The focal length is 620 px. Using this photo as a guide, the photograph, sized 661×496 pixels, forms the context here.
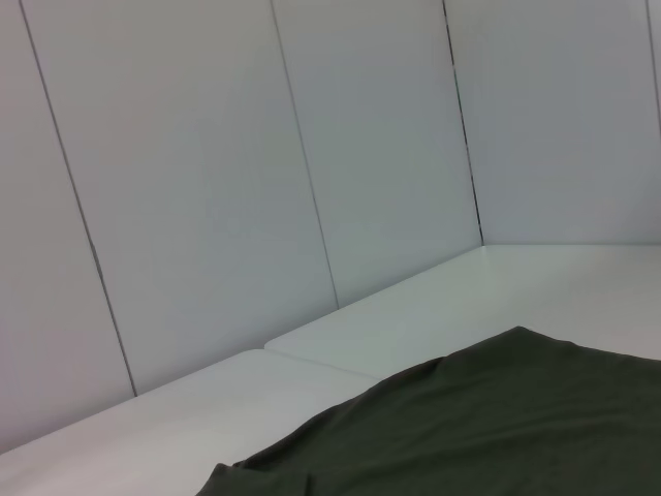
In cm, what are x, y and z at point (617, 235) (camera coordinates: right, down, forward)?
(48.3, -2.7, 108.8)

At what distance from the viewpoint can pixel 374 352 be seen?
2.811 ft

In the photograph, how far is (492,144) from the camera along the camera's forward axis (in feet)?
4.022

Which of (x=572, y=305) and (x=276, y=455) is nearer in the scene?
(x=276, y=455)

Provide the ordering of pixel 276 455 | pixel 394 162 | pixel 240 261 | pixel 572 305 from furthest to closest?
pixel 394 162 → pixel 240 261 → pixel 572 305 → pixel 276 455

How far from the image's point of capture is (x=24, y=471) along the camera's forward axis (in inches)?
29.48

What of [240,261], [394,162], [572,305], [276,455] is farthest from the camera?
[394,162]

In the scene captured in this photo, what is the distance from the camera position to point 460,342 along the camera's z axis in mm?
821

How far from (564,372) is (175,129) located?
647 millimetres

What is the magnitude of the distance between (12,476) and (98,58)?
56.0 cm

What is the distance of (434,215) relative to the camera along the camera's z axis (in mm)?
1255

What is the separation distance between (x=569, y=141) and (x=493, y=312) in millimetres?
384

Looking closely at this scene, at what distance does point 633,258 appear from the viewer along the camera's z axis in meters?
1.010

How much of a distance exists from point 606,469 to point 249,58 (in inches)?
31.42

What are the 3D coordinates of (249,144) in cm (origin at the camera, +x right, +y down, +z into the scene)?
(-14.3, -17.5, 102.9)

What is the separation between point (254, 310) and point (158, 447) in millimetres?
351

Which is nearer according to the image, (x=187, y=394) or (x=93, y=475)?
(x=93, y=475)

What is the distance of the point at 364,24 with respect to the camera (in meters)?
1.133

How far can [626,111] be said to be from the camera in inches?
39.67

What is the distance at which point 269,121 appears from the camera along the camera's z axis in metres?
1.046

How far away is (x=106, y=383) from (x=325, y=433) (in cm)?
41.9

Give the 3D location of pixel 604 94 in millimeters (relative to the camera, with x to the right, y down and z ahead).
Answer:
(435, -253, 1026)

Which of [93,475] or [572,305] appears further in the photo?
[572,305]
